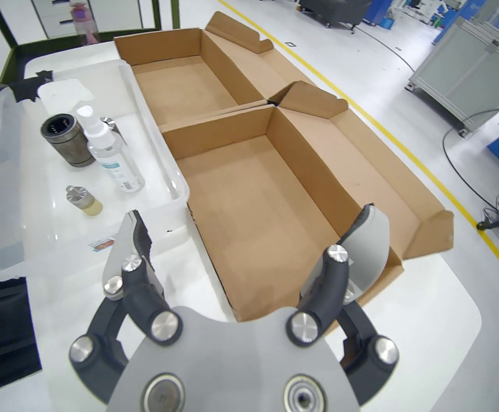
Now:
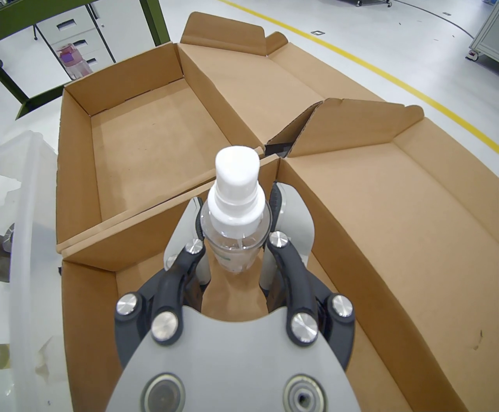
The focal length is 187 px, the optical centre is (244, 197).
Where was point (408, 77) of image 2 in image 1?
[357, 96]
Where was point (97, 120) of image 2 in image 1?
hidden
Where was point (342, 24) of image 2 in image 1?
[312, 41]
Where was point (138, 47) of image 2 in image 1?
[122, 17]
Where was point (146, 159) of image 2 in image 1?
[179, 103]
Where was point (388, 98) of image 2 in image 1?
hidden
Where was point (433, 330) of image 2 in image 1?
[336, 173]
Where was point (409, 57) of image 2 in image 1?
[360, 80]
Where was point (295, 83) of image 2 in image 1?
[278, 76]
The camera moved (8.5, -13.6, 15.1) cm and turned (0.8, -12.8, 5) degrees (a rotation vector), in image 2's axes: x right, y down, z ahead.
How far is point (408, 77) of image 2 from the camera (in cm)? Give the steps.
In image 1: (357, 96)
Lens distortion: too large to triangulate
Depth by eye ~ 138.1 cm
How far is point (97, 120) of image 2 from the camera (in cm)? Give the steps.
In image 1: hidden, so can't triangulate
Depth by eye ~ 34.9 cm
